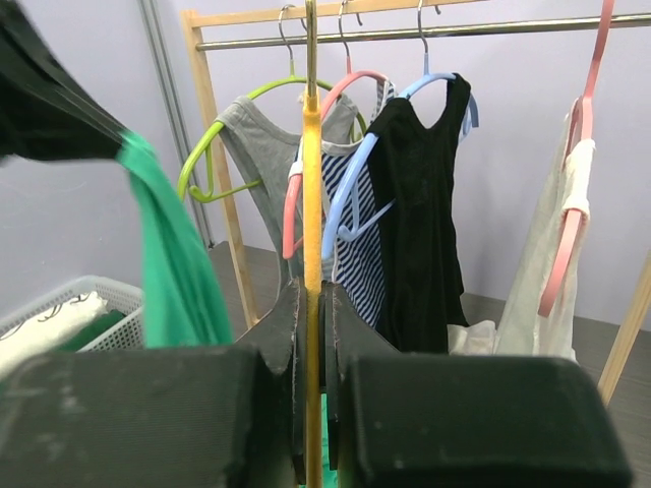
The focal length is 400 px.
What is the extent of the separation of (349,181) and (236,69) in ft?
2.43

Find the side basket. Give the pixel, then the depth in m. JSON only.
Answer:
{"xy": [103, 288], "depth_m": 0.897}

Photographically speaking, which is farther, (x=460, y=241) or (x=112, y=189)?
(x=112, y=189)

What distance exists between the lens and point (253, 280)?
1.04 m

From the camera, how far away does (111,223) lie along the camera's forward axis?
3.206 ft

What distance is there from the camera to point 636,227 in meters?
0.69

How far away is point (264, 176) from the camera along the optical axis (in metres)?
0.47

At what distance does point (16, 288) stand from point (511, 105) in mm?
1034

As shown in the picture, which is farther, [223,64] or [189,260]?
[223,64]

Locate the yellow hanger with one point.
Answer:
(312, 183)

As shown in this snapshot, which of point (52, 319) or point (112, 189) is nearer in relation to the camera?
point (52, 319)

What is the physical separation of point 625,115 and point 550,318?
527 millimetres

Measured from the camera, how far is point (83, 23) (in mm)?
835

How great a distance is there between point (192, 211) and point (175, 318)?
0.92 m

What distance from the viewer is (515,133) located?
715 mm

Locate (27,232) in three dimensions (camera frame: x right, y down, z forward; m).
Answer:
(-0.621, -0.024, 0.818)

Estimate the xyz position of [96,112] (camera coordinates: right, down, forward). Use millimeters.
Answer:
(-173, -99, 296)

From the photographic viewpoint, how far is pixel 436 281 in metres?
0.52

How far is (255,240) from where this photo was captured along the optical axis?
1.19 metres
